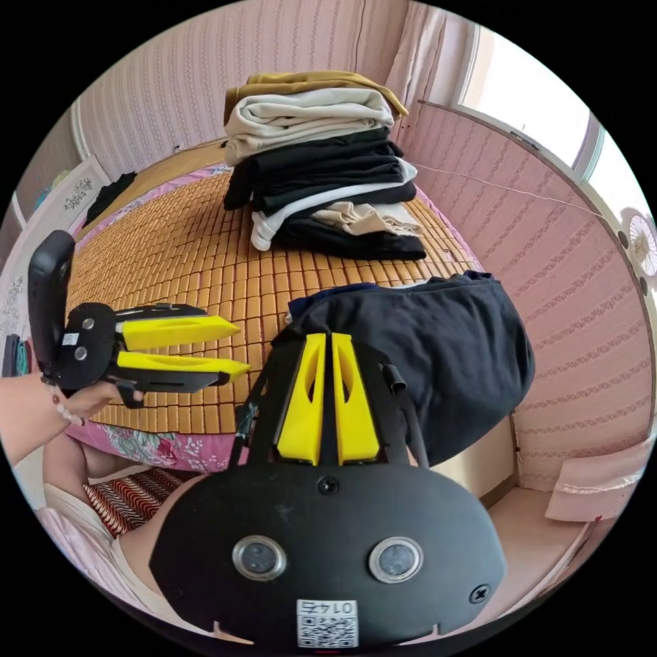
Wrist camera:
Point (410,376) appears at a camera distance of 15.7 cm.
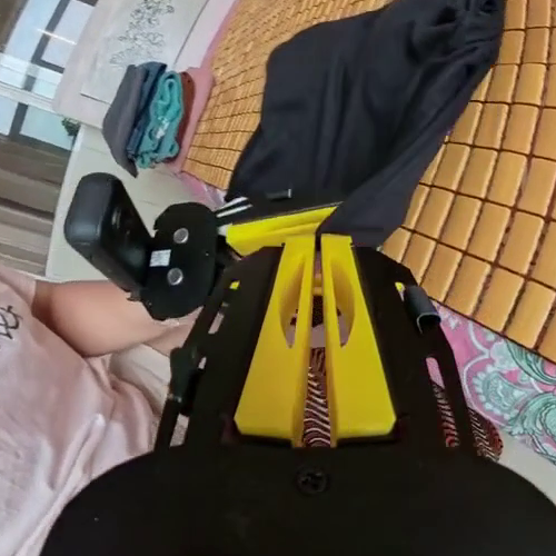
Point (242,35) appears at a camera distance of 75.2 cm.
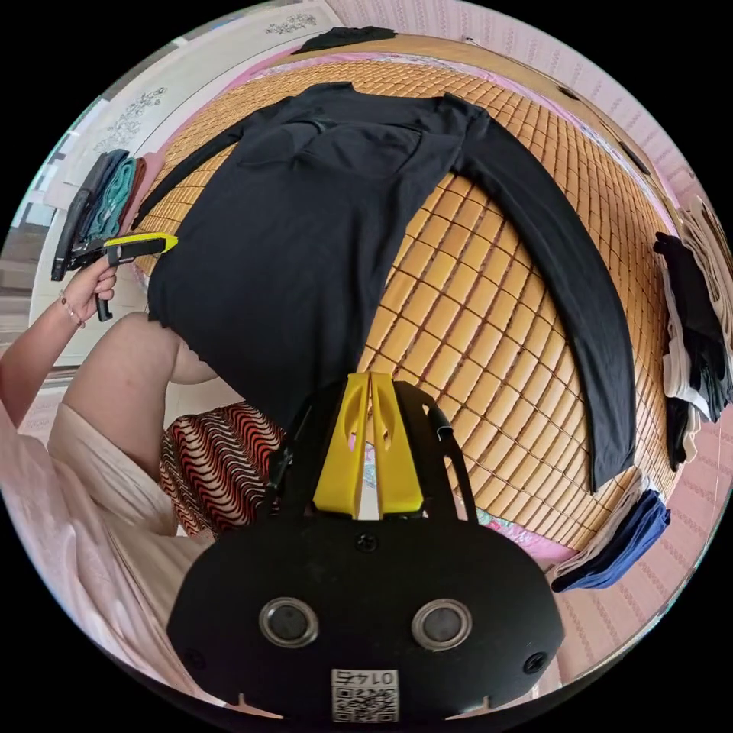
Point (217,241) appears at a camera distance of 22.0 cm.
